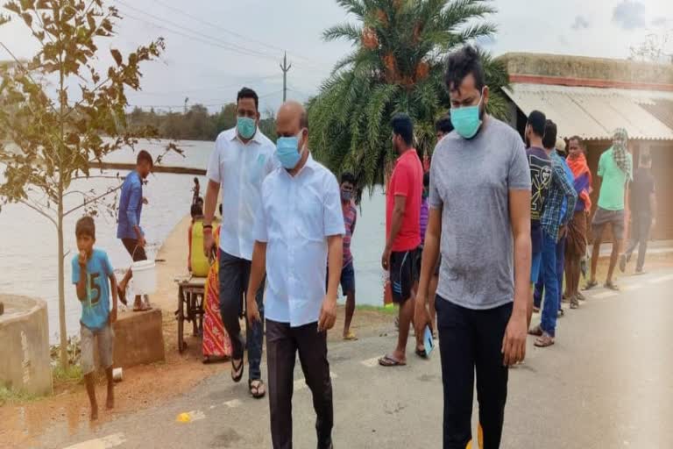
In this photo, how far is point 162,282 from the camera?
14.3m

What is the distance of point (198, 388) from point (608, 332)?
3.99m

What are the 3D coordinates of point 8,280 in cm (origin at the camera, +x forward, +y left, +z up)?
(1573, 857, -145)

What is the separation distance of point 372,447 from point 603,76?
13.2 metres

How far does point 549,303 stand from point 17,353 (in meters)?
4.63

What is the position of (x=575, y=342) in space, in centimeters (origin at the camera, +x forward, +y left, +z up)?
(563, -223, -110)

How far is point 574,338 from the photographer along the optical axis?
18.9 feet

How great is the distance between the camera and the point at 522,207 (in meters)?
2.60

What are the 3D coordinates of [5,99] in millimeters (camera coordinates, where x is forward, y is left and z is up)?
(5445, 2989, 1128)

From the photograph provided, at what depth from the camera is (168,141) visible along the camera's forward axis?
599 cm

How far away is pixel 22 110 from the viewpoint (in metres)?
5.45

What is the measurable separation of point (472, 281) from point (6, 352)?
13.8ft

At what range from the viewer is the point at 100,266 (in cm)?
436

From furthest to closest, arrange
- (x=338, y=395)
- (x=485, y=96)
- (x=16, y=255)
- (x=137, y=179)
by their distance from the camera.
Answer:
(x=16, y=255) > (x=137, y=179) > (x=338, y=395) > (x=485, y=96)

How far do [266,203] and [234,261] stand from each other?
120 cm

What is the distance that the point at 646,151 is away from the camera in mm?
9430

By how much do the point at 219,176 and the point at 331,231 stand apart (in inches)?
58.5

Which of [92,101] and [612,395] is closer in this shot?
[612,395]

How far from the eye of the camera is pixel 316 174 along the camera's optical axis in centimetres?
312

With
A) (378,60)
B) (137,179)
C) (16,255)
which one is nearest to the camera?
(137,179)

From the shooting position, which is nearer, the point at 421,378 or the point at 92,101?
the point at 421,378

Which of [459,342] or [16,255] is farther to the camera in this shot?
[16,255]

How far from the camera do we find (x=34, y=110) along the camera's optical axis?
5.43 meters
